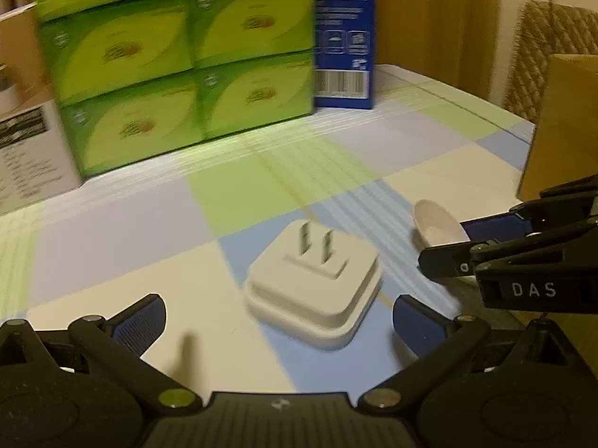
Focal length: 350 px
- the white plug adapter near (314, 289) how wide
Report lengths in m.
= 0.064
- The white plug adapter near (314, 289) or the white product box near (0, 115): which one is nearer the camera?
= white plug adapter
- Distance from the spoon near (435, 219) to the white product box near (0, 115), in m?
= 0.365
